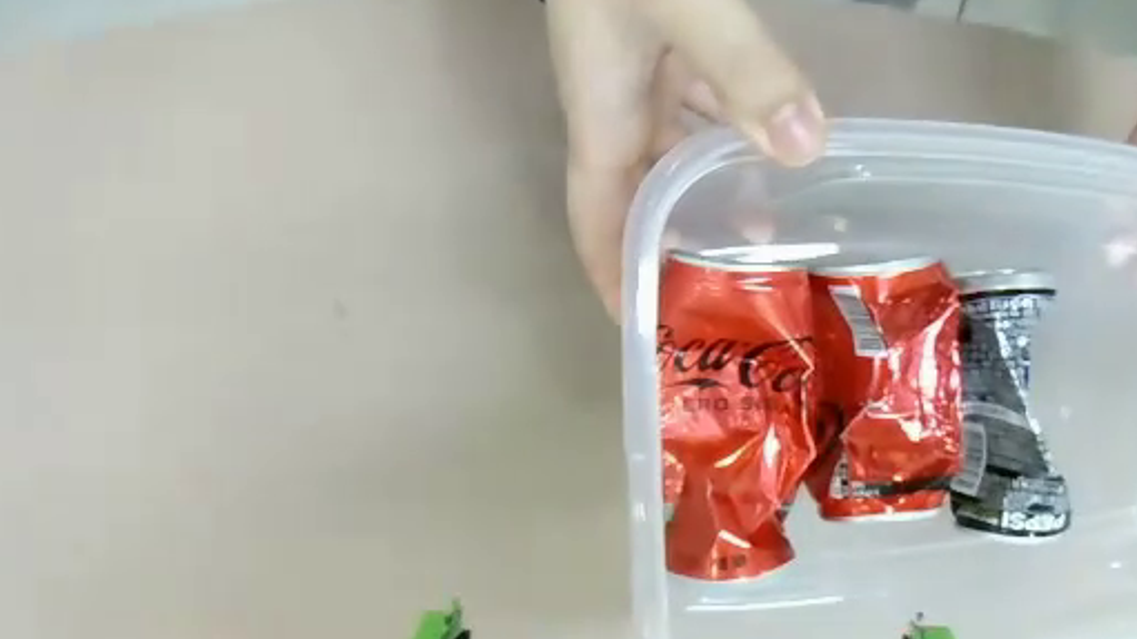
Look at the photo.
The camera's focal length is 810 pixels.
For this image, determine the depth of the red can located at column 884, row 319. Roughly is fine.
The camera is 28 centimeters from the red can located at column 884, row 319.

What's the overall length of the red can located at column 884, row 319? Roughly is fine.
Roughly 10 centimeters at its longest.

